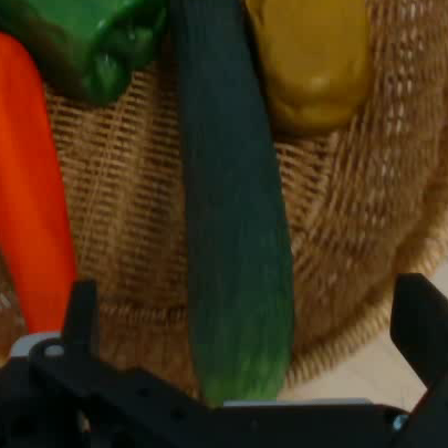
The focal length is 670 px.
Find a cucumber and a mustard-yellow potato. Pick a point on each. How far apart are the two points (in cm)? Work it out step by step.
Cucumber: pixel (229, 176), depth ~ 25.9 cm
Mustard-yellow potato: pixel (311, 42), depth ~ 29.9 cm
Offset in the image plane ~ 7.4 cm
Depth offset = 29.9 - 25.9 = 4.0 cm
Total distance = sqrt(offset in the image plane**2 + depth offset**2) = sqrt(7.4**2 + 4.0**2) = 8.4 cm
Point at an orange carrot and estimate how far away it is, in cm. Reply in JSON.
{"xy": [14, 188], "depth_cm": 28.6}
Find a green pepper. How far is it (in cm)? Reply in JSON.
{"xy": [81, 17], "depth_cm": 30.5}
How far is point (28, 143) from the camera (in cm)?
29.8
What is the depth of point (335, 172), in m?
0.321
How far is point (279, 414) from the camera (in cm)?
11.6
